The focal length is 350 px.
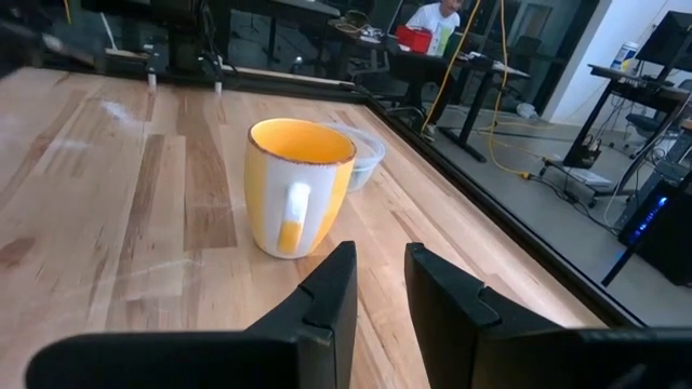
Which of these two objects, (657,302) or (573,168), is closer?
(657,302)

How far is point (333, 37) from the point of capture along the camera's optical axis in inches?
104.13

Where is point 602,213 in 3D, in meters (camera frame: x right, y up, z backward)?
(2.063, -0.147, -2.868)

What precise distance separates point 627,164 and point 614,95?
0.853m

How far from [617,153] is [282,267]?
4.445 m

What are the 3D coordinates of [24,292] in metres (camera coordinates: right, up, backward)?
(-0.216, -0.064, -0.228)

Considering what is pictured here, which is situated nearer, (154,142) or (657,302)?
(154,142)

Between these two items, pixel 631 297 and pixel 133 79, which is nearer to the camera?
pixel 133 79

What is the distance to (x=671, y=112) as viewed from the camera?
8.650 feet

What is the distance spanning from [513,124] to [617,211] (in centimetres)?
184.3

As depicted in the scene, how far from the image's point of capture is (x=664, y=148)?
2.858 m

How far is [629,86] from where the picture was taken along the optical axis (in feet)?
9.287

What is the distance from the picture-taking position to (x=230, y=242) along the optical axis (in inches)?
12.42

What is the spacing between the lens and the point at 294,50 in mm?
3370

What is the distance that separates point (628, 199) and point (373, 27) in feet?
8.513

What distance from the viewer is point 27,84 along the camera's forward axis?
0.484 meters

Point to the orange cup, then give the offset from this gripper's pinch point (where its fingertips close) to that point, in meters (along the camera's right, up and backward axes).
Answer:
[297, 185], offset (-0.050, 0.026, -0.144)

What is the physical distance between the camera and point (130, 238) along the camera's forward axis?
0.952 ft
